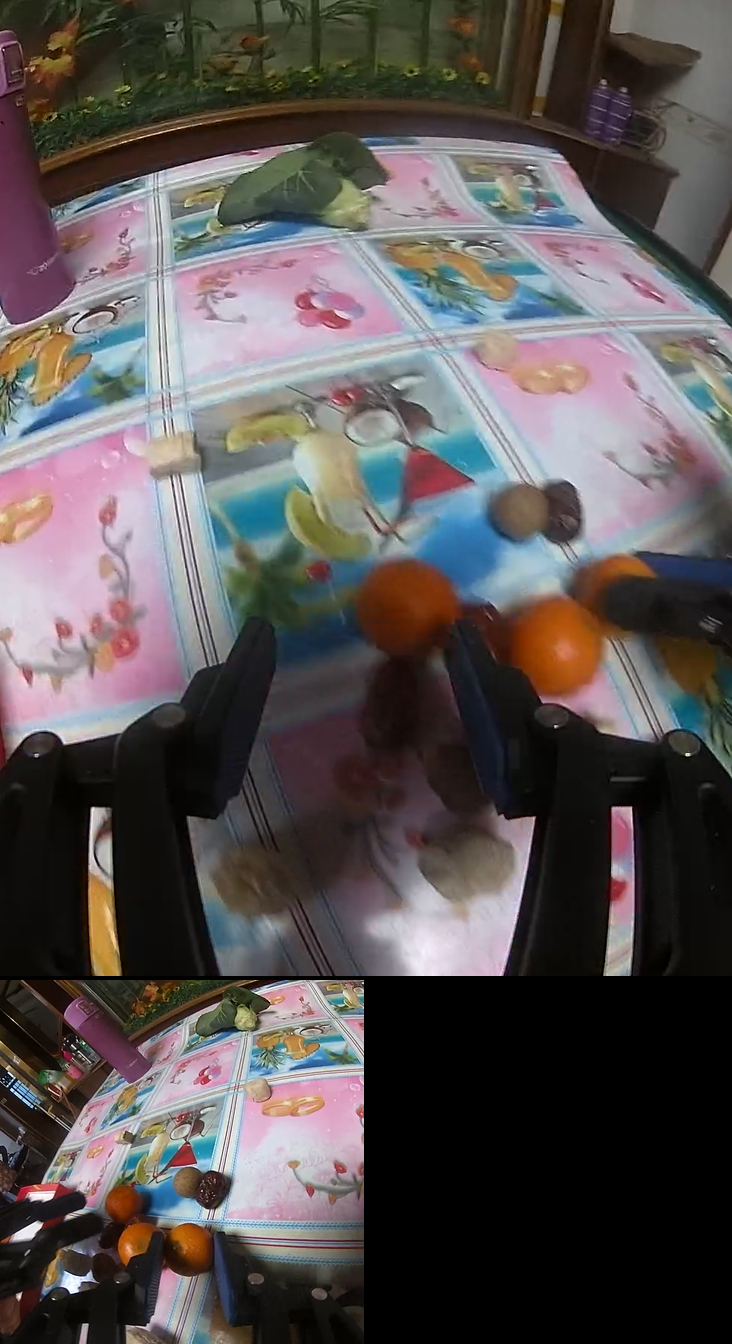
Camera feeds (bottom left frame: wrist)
Q: is the brown round fruit near 187,1181 over 40 mm wide
Answer yes or no.
A: No.
Q: Where along the depth axis is the brown round fruit near 187,1181, counting from the camera, in mm?
A: 149
